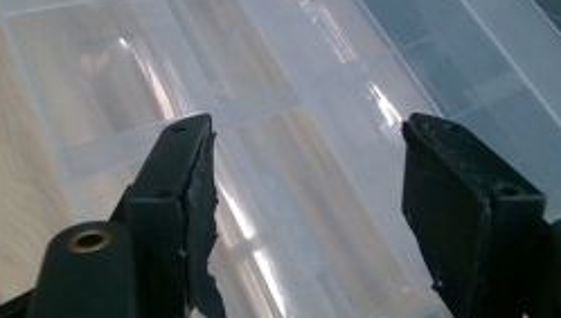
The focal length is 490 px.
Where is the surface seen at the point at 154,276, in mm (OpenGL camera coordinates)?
(-18, -17, -72)

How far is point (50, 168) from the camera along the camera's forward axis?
0.978ft

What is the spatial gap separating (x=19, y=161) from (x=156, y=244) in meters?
0.26

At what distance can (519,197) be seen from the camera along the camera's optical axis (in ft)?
0.22

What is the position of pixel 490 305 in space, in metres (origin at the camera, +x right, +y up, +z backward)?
(0.030, -0.021, -0.072)

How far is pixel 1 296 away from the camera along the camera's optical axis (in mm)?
262

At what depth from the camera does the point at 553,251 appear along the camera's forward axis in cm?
6.3

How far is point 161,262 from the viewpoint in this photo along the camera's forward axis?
2.80 inches

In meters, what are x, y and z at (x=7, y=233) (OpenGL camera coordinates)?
(-0.153, -0.042, -0.275)

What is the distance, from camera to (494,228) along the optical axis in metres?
0.07

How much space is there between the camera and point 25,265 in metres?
0.27

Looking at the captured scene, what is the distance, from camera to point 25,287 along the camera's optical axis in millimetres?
268

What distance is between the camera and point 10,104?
1.004ft
